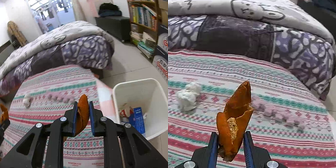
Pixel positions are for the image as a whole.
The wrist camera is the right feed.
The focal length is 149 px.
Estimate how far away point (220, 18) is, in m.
0.50
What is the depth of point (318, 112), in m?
0.33
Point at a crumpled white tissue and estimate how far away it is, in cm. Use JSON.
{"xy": [188, 97], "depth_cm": 30.5}
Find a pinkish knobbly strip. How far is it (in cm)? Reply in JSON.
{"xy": [278, 114], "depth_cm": 31.4}
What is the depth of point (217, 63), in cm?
43.7
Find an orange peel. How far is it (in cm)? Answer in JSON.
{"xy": [234, 118], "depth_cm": 11.7}
